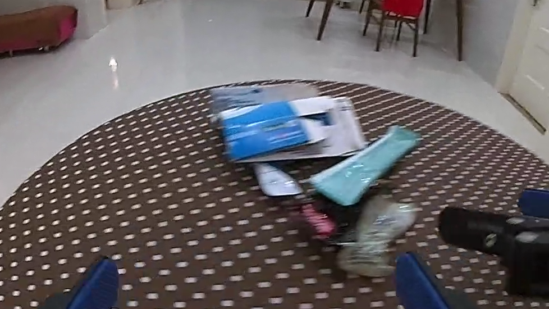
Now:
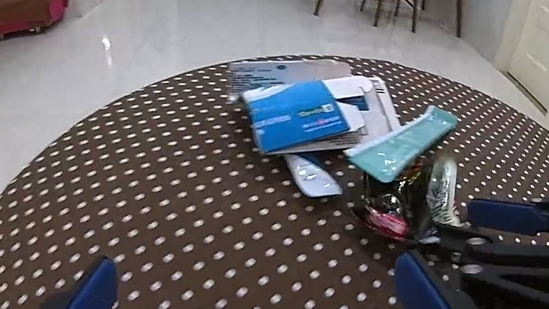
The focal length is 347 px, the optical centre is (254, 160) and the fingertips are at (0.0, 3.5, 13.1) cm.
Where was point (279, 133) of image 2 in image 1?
[248, 145]
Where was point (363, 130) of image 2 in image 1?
[325, 142]
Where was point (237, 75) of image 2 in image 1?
[218, 98]
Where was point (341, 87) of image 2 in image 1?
[306, 106]
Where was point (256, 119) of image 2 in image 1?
[229, 134]
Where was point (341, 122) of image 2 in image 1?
[302, 135]
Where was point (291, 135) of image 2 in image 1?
[257, 146]
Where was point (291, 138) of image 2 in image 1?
[257, 149]
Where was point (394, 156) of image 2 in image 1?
[353, 179]
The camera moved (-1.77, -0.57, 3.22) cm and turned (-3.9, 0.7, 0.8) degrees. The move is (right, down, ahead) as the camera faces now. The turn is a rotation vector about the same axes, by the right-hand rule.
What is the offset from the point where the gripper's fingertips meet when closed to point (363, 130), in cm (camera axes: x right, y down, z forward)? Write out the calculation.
In image 1: (325, 142)
Lens distortion: too large to triangulate
Estimated depth ≈ 22.4 cm
Right of the camera ≈ 7.3 cm
Down from the camera ≈ -2.0 cm
From the fingertips = (right, down, depth) - fingertips = (7.3, -2.0, 22.4) - (0.0, 3.5, 13.1) = (7.3, -5.5, 9.3) cm
Between the fingers? no
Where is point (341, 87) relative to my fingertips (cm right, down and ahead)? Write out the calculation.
In image 1: (306, 106)
Lens distortion: too large to triangulate
Estimated depth ≈ 23.7 cm
Right of the camera ≈ 6.2 cm
Down from the camera ≈ -5.2 cm
From the fingertips = (right, down, depth) - fingertips = (6.2, -5.2, 23.7) - (0.0, 3.5, 13.1) = (6.2, -8.7, 10.6) cm
Between the fingers? no
